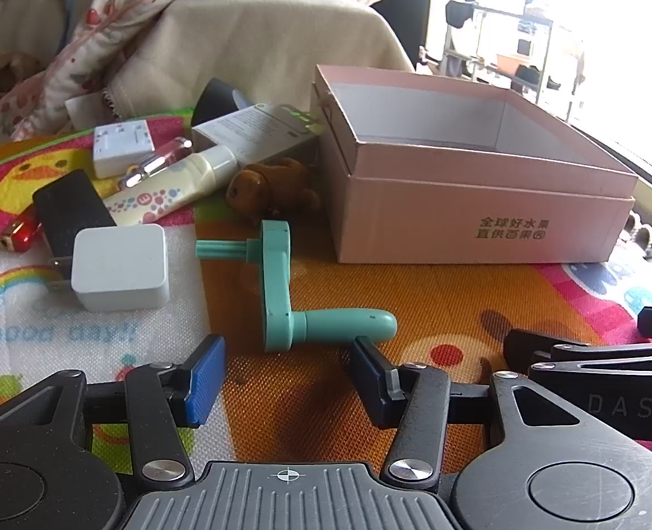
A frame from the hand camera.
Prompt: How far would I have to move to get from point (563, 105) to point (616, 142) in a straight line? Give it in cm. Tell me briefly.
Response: I'd say 37.2 cm.

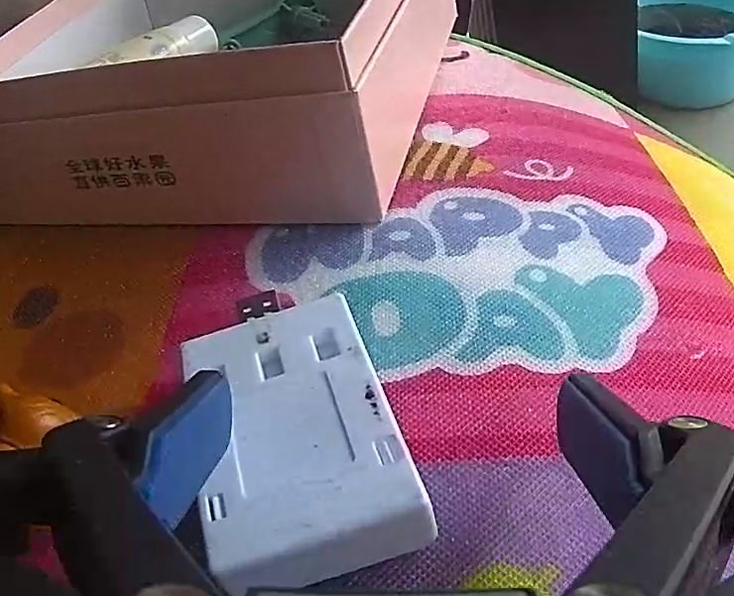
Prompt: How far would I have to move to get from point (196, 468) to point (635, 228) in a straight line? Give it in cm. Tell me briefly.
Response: I'd say 18.9 cm.

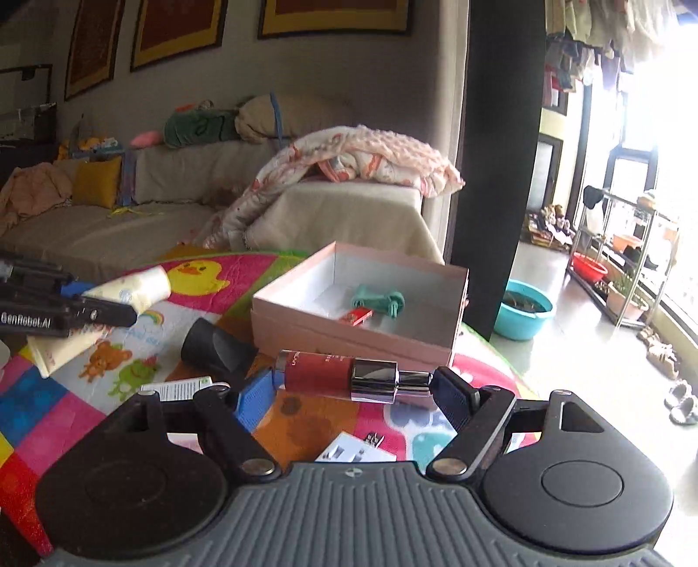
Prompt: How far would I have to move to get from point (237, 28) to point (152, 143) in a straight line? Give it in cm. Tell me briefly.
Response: I'd say 71.3 cm.

